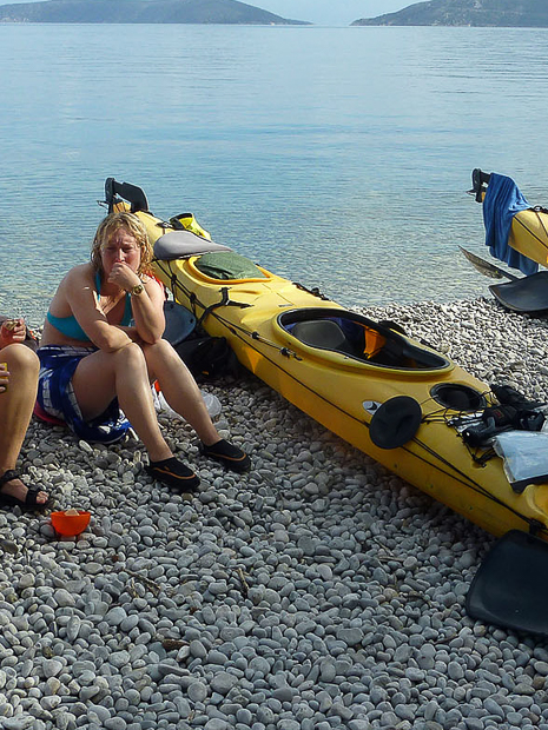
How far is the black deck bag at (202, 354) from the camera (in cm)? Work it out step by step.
Endpoints: (194, 333), (221, 377)
True size ≈ 28.8 cm
Apparent size = √((221 - 194)² + (377 - 333)²) = 52 px
Focal length ≈ 1010 px
Distance from the camera = focal length · true size / apparent size = 1010 · 28.8 / 52 = 559.4 cm
